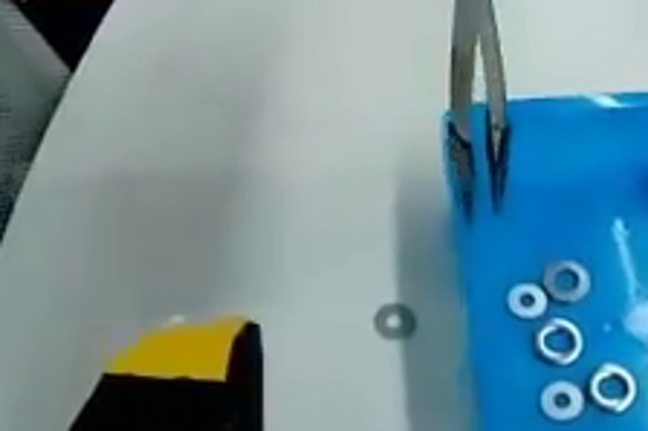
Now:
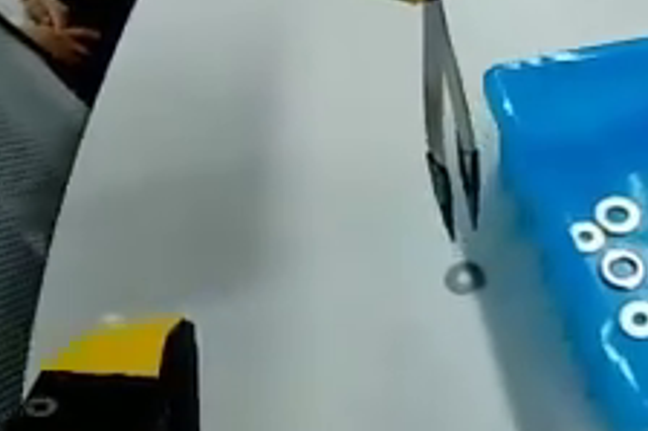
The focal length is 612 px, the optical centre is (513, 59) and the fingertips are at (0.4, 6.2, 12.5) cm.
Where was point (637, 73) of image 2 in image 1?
[621, 129]
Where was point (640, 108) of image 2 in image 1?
[619, 166]
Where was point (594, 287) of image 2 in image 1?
[523, 358]
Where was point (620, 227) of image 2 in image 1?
[567, 294]
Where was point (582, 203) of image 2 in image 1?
[532, 263]
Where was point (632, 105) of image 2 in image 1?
[610, 161]
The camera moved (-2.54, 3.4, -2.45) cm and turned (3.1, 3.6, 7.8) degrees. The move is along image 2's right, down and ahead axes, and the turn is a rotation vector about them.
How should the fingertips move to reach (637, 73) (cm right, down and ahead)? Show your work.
In image 1: (621, 129)
Lens distortion: small
Corrected for the turn = (621, 129) rotated by (-3.1, -3.6, -7.8) degrees = (593, 149)
Shift in y = 149 - 73 = 76 px
Pixels from centre = 149 - 59 = 90 px
Depth = (focal length * move down - pixels from centre * move ahead) / shift = (612 * 3.4 - 90 * (-2.45)) / 76 = (2080.8 - (-220.5)) / 76 = 2301.3 / 76 = 30.3 cm
Right of the camera = (x - centre x) * depth / focal length = (637 - 513) * 30.3 / 612 = 6.1 cm
Down from the camera = (y - centre y) * depth / focal length = (73 - 59) * 30.3 / 612 = 0.7 cm
From the fingertips = (right, down, depth) - fingertips = (6.1, 0.7, 30.3) - (0.4, 6.2, 12.5) = (5.7, -5.5, 17.8) cm
Between the fingers? no
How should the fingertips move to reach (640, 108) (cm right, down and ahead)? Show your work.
In image 1: (619, 166)
Lens distortion: small
Corrected for the turn = (619, 166) rotated by (-3.1, -3.6, -7.8) degrees = (597, 186)
Shift in y = 186 - 108 = 78 px
Pixels from centre = 186 - 59 = 127 px
Depth = (focal length * move down - pixels from centre * move ahead) / shift = (612 * 3.4 - 127 * (-2.45)) / 78 = (2080.8 - (-311.15)) / 78 = 2391.95 / 78 = 30.7 cm
Right of the camera: about 6.5 cm
Down from the camera: about 2.5 cm
From the fingertips = (right, down, depth) - fingertips = (6.5, 2.5, 30.7) - (0.4, 6.2, 12.5) = (6.1, -3.7, 18.2) cm
Between the fingers? no
